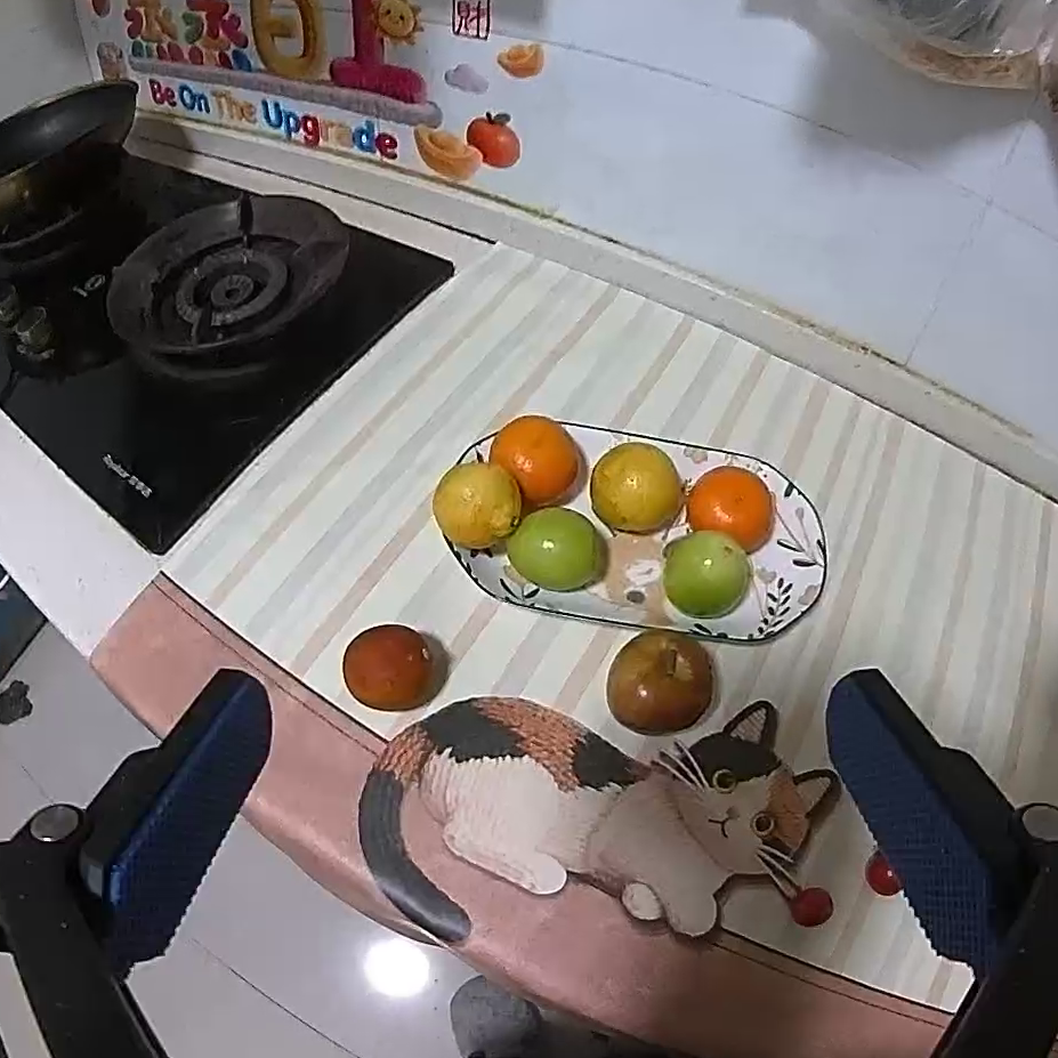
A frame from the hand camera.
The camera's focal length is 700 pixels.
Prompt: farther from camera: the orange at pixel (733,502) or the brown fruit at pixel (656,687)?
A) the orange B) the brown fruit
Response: A)

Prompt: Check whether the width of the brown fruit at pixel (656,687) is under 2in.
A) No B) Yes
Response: A)

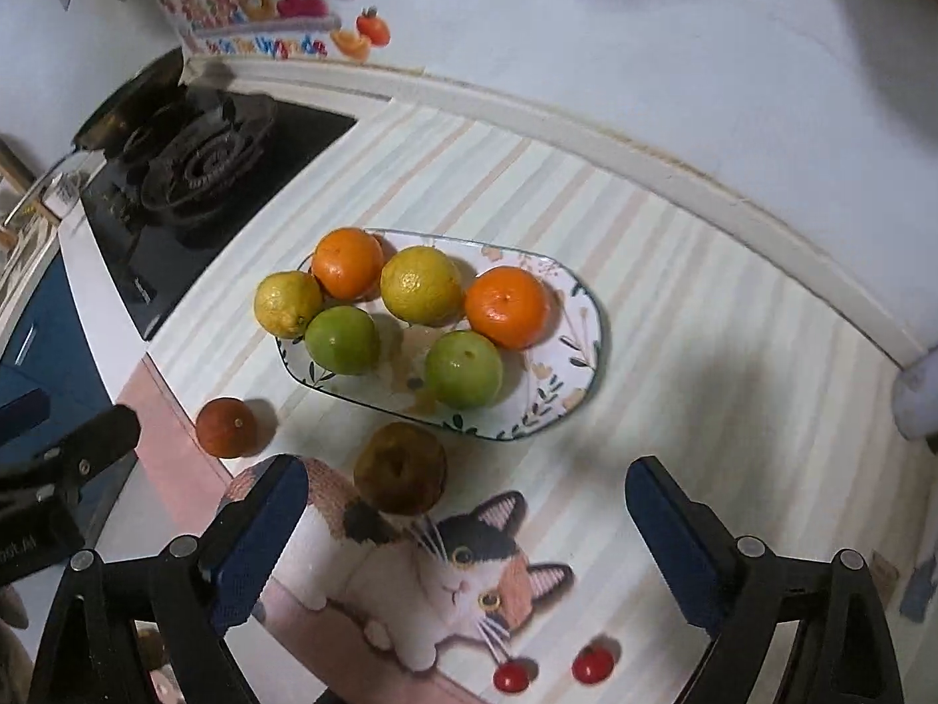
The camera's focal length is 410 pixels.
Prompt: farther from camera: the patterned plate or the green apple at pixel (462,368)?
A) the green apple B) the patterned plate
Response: B)

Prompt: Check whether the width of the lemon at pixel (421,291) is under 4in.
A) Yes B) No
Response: A)

